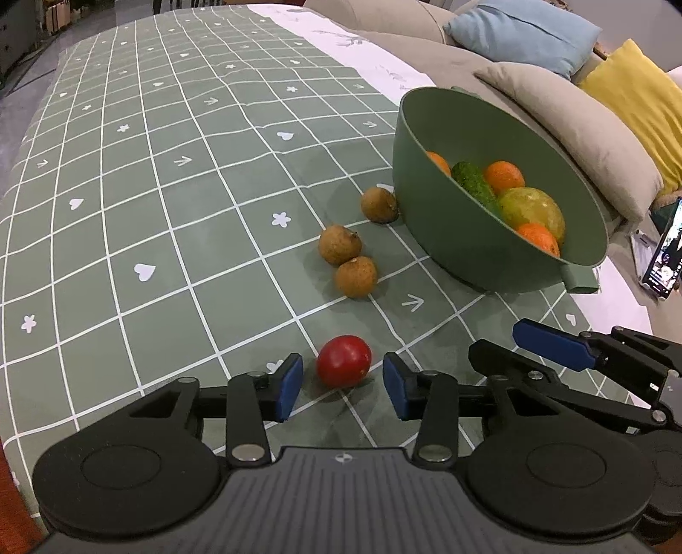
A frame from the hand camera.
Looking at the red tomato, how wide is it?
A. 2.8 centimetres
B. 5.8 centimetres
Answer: A.
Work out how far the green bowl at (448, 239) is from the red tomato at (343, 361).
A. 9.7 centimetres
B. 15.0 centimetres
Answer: A.
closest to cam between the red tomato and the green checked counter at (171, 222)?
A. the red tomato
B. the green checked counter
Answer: A.
